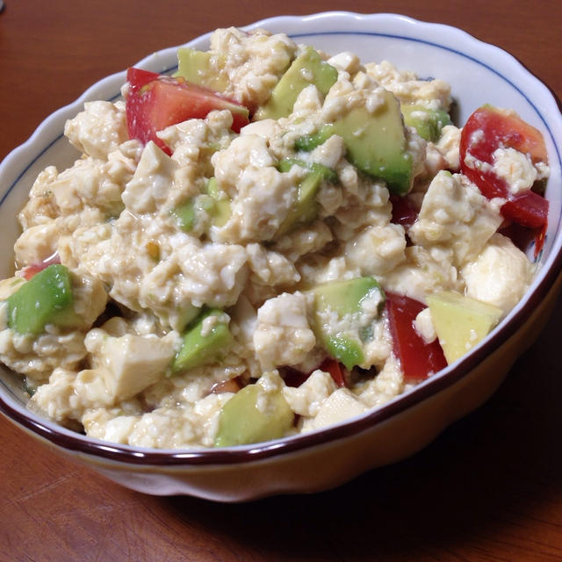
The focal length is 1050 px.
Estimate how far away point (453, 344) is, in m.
0.243
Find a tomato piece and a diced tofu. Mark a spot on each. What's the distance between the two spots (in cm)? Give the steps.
Tomato piece: pixel (483, 149), depth ≈ 27.5 cm
Diced tofu: pixel (455, 217), depth ≈ 25.8 cm
Offset across the image ≈ 2.1 cm
Depth offset = 27.5 - 25.8 = 1.7 cm
Straight-line distance = √(offset across the image² + depth offset²) = √(2.1² + 1.7²) = 2.7 cm
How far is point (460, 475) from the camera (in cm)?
25.6
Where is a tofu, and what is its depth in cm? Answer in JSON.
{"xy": [130, 360], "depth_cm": 24.8}
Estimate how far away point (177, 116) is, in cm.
27.8
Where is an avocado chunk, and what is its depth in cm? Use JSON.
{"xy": [371, 143], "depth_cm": 25.8}
